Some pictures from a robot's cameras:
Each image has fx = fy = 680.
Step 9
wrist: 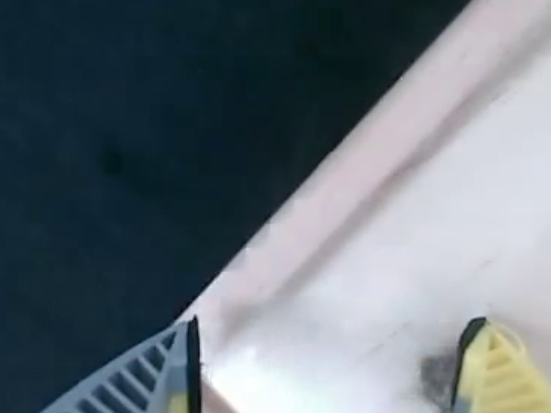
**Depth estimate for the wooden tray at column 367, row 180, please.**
It's 12.0 cm away.

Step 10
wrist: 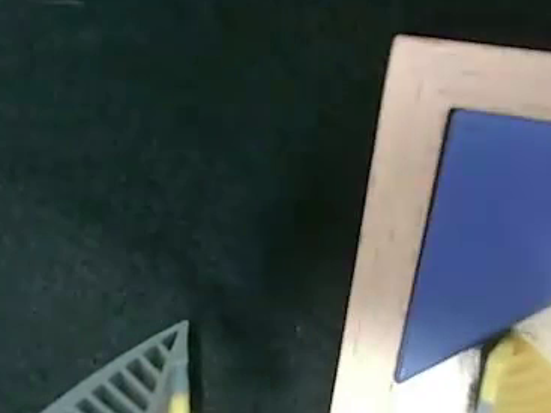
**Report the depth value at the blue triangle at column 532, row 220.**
Roughly 10.9 cm from the viewpoint.

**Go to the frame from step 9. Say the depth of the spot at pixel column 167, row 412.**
About 10.8 cm.

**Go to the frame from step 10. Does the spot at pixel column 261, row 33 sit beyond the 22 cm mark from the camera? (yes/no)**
no

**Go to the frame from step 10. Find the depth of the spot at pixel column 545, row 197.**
Roughly 10.8 cm.

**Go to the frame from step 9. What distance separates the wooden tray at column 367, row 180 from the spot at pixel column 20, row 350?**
Roughly 7.8 cm in a straight line.

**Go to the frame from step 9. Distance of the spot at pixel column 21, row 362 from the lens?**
Approximately 13.7 cm.

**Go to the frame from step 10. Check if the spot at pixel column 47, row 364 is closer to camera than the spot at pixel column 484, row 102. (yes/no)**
no

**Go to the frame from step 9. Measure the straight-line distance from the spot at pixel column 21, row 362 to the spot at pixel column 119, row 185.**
Roughly 4.3 cm.

